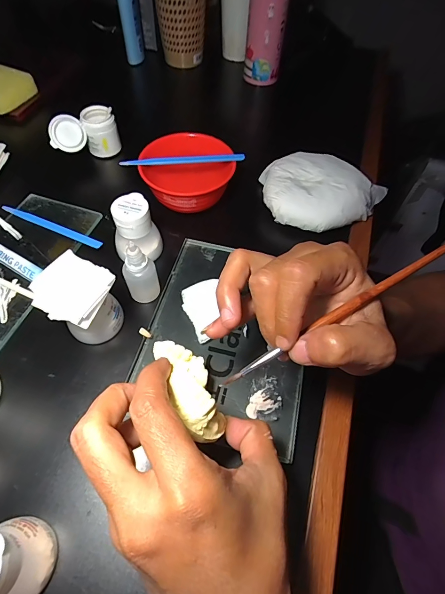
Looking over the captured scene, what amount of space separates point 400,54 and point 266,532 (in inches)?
36.07

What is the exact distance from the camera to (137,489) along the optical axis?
0.15 meters

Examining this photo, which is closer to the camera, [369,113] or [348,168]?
[348,168]

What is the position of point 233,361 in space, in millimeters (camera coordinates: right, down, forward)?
(10, 59, 306)

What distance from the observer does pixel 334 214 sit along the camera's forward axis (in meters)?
0.37

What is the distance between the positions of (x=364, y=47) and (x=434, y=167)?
0.41 meters

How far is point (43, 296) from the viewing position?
0.26 metres

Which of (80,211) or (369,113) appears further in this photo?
(369,113)

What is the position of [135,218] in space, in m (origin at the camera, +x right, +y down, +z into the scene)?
(-0.085, -0.077, 0.323)

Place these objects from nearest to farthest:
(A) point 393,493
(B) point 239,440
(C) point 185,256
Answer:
(B) point 239,440
(C) point 185,256
(A) point 393,493

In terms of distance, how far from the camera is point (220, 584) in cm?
14.1

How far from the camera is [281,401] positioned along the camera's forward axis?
0.925ft

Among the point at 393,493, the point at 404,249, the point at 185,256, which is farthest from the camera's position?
the point at 404,249

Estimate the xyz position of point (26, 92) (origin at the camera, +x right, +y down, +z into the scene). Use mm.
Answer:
(-299, -312, 507)

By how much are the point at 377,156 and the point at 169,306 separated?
1.07m

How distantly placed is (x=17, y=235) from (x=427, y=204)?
1.08 metres

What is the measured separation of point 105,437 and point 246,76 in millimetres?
630

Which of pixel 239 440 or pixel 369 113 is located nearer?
pixel 239 440

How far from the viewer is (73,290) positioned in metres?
0.27

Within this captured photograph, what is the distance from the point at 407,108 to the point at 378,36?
0.34 m

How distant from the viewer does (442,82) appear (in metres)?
0.82

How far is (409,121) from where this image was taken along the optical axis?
0.96 meters

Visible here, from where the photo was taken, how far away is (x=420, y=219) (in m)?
1.05
